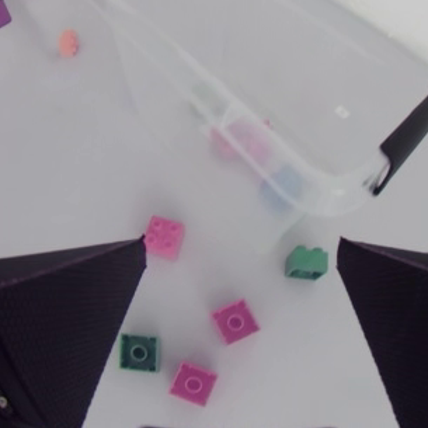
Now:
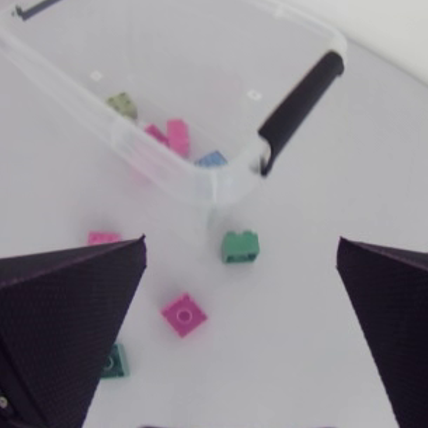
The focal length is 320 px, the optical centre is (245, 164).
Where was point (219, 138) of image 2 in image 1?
[306, 149]
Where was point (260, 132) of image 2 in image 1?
[381, 148]
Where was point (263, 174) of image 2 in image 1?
[374, 192]
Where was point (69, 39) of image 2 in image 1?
[167, 17]
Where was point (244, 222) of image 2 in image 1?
[317, 239]
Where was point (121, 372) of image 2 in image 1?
[152, 367]
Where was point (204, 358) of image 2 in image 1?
[244, 369]
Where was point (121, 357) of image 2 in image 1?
[157, 353]
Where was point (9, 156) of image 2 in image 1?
[79, 122]
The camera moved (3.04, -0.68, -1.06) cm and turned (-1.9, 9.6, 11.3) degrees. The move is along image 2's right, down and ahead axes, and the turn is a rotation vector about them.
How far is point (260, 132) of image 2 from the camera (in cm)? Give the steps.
Match in image 1: (381, 148)
Lens distortion: too large to triangulate
Depth ~ 16.5 cm
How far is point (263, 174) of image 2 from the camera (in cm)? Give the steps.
Match in image 1: (374, 192)
Lens distortion: too large to triangulate
Depth ~ 17.0 cm
